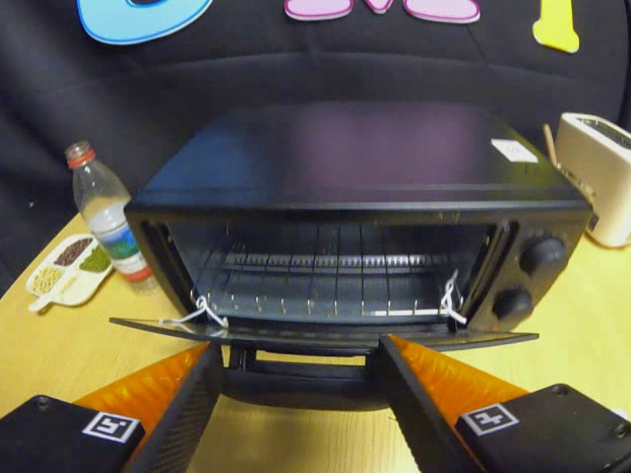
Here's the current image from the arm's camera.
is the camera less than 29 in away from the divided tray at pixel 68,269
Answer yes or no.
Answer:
Yes.
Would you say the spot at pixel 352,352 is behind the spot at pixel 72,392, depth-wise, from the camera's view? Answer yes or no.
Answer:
No.
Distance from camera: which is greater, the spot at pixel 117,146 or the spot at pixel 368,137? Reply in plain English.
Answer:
Between the spot at pixel 117,146 and the spot at pixel 368,137, the more distant from the lens is the spot at pixel 117,146.
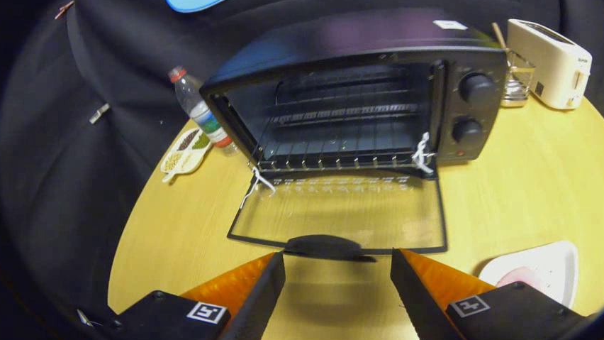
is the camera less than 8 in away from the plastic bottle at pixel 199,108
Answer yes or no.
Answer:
No.
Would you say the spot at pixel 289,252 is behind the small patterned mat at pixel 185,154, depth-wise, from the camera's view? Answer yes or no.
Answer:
No.
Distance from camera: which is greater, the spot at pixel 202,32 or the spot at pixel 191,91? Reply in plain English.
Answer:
Between the spot at pixel 202,32 and the spot at pixel 191,91, the more distant from the lens is the spot at pixel 202,32.
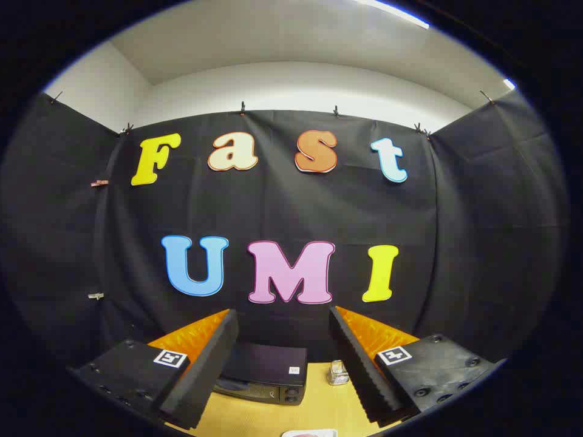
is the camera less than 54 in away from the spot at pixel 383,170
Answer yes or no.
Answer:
Yes.
